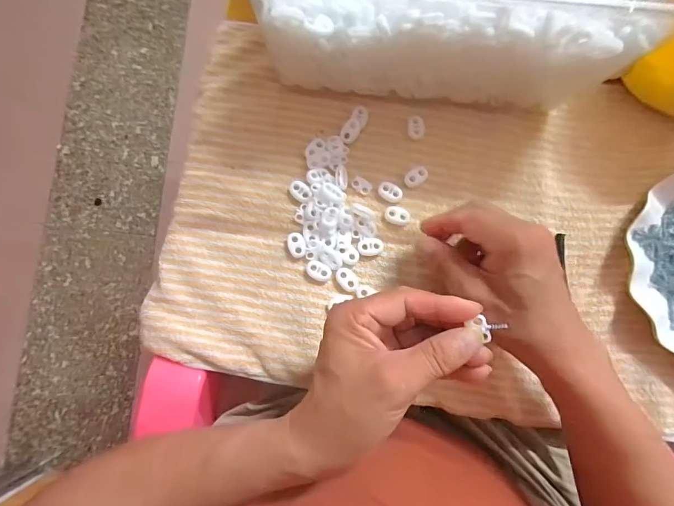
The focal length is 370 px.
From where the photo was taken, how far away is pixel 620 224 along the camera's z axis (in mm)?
344

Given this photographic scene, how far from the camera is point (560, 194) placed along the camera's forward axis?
0.352 metres

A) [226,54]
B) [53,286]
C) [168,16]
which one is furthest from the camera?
[168,16]

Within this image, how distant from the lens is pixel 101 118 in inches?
33.17

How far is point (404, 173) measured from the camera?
13.46 inches

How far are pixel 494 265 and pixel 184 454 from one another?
0.772 ft

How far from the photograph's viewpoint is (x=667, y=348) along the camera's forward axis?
32.5cm

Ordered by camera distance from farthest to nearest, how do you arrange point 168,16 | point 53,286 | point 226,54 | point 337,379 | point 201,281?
point 168,16 > point 53,286 > point 226,54 > point 201,281 > point 337,379

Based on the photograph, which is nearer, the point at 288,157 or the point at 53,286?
the point at 288,157

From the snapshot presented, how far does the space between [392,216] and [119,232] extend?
730mm

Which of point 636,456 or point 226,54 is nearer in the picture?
point 636,456

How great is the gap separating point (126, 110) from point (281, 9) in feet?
2.535

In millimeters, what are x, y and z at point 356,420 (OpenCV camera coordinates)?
(10, 91, 195)

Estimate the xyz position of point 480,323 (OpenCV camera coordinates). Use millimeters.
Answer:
(84, 42, 219)

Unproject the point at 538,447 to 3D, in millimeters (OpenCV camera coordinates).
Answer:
(158, 154, 291)

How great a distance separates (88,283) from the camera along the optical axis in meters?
0.784

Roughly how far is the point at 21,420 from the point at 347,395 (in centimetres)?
87.0

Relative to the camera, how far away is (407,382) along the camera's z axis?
198 millimetres

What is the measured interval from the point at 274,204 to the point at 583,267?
28.1cm

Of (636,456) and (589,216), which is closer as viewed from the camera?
(636,456)

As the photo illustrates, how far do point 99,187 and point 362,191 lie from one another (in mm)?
756

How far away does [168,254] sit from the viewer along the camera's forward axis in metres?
0.313

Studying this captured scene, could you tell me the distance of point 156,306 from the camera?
1.005 feet
